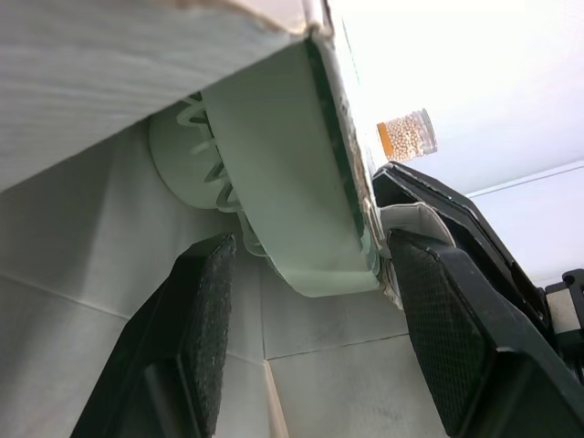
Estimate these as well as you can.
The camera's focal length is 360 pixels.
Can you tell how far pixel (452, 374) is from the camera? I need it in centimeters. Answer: The depth is 6.7cm.
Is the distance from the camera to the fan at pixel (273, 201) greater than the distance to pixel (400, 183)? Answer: No.
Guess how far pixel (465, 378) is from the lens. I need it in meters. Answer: It's 0.062m away.
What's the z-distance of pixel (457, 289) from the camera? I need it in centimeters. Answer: I'd estimate 6.6cm.
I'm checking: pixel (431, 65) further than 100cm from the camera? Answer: No.
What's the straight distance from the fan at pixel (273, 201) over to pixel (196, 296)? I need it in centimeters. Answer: Estimated: 2.9cm.
